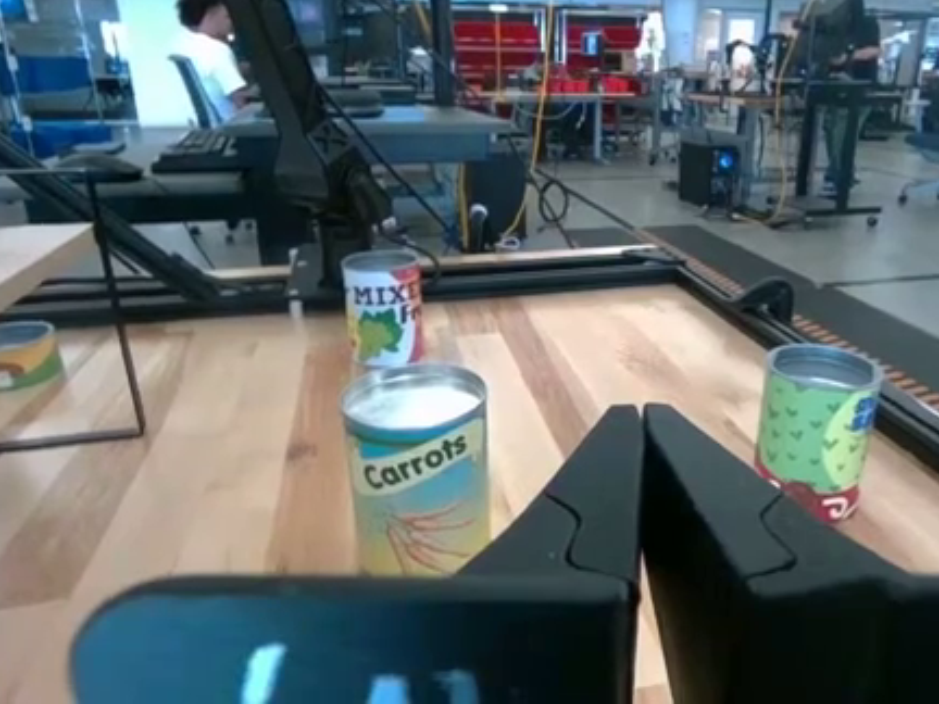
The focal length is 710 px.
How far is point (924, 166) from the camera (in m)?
5.840
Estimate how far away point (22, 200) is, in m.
0.664
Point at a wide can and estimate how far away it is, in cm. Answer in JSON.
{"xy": [411, 407], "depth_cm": 31.4}
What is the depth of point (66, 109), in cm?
399.3
